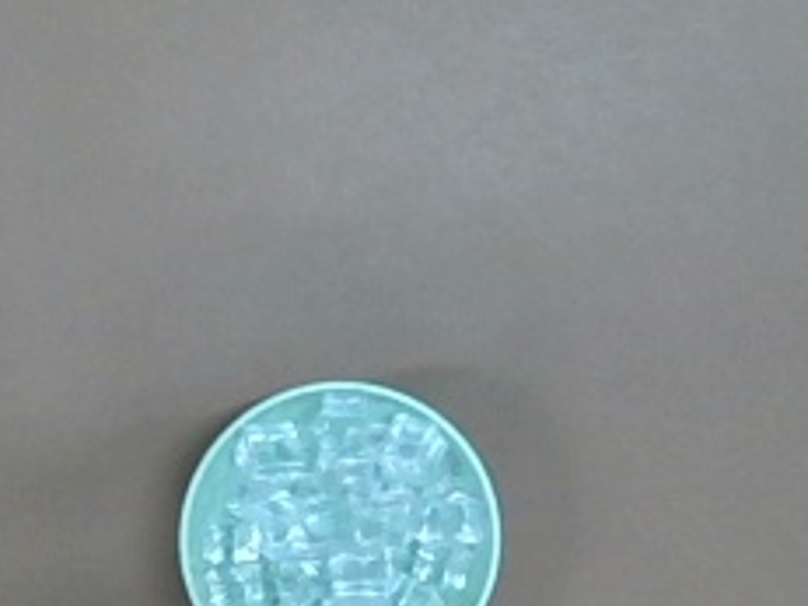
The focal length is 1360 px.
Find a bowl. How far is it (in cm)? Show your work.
Pixel: (344, 544)
Opposite edges: (180, 541), (501, 541)
Size in pixels = 501 - 180 = 321 px
Actual size ≈ 13.5 cm
Distance = focal length · actual size / size in pixels = 1360 · 13.5 / 321 = 57.2 cm
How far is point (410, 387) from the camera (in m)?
0.613
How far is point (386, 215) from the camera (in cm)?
60.5
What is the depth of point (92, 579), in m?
0.617
